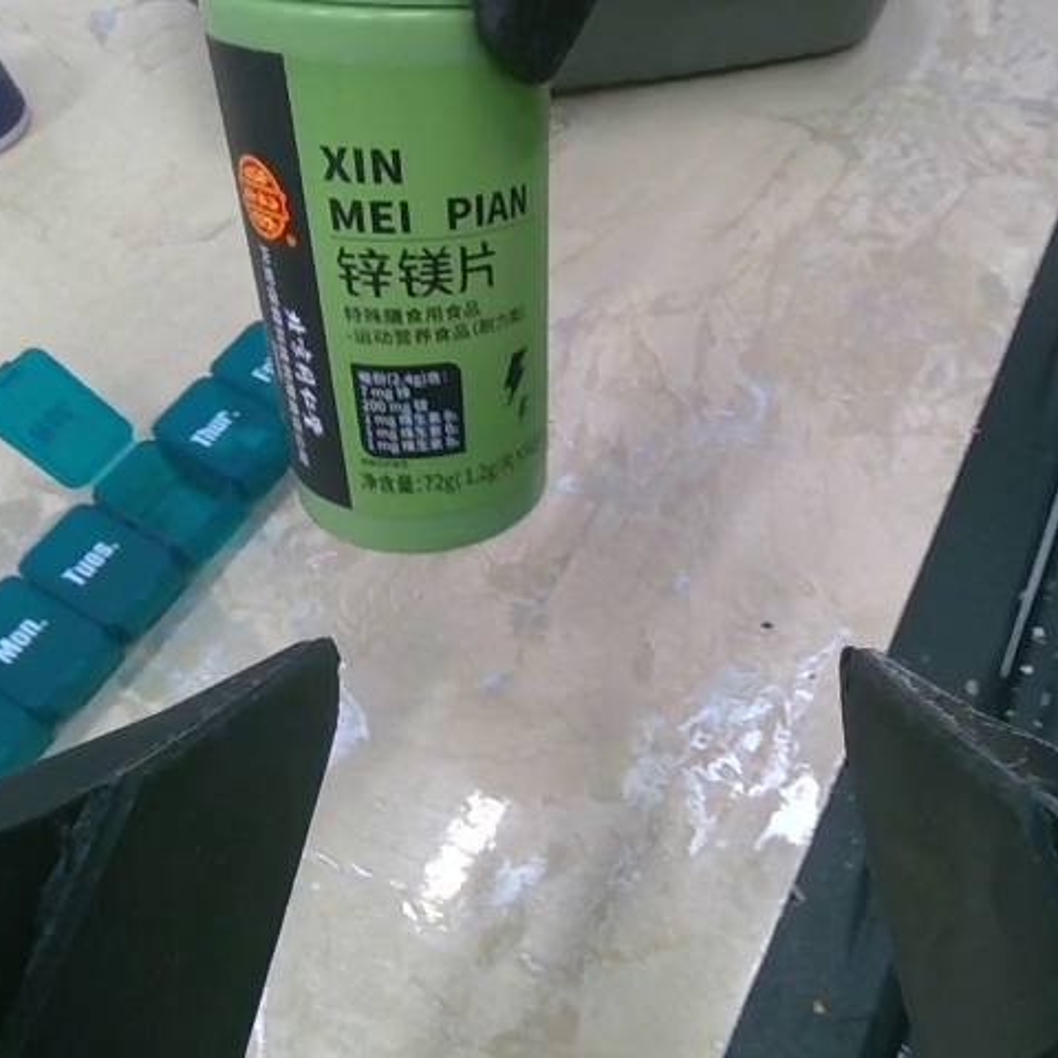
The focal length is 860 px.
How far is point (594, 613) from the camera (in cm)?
28.2
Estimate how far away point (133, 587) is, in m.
0.257
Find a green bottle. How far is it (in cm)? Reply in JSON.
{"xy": [411, 265], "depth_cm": 12.5}
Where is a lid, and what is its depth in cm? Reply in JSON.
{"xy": [51, 415], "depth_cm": 26.4}
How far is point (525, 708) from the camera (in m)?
0.267
